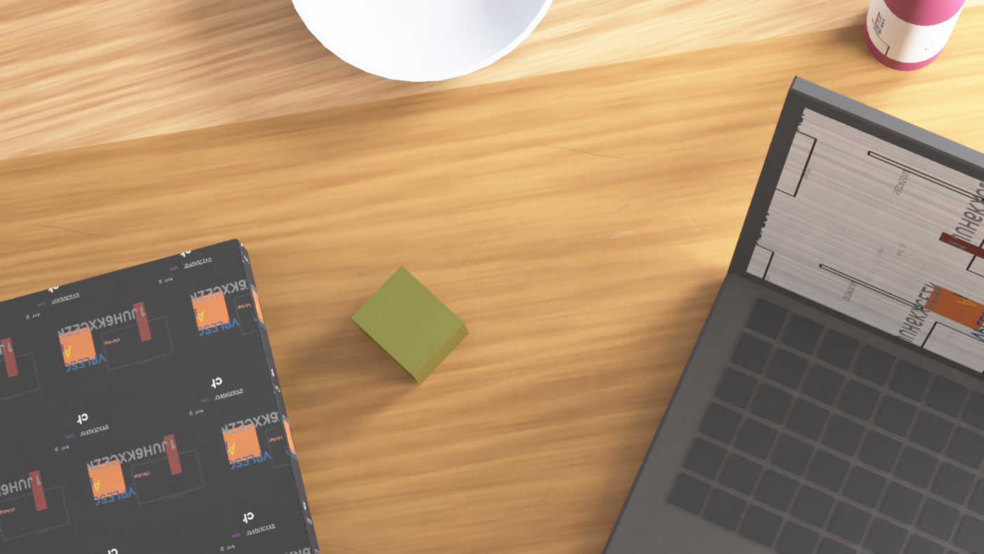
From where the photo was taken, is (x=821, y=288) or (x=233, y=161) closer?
(x=821, y=288)

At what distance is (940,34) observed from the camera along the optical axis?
1029mm

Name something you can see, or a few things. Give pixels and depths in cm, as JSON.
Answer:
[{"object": "block", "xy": [410, 325], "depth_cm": 104.1}]

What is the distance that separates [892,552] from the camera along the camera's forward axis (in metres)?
1.021

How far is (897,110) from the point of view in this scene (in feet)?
3.536

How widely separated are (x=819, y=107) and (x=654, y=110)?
0.205 metres

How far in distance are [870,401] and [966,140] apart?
146mm

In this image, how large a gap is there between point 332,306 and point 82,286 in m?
0.125

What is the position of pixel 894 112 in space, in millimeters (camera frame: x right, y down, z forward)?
(205, -84, 1078)

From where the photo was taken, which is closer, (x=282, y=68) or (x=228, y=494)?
(x=228, y=494)

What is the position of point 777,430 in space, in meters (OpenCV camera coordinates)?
(0.139, 0.075, 1.036)

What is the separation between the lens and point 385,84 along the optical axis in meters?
1.099

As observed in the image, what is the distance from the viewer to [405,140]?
3.581ft

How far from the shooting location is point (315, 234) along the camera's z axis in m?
1.085

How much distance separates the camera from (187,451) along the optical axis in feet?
3.401

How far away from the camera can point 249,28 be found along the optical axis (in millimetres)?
1110

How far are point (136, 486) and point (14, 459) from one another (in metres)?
0.062
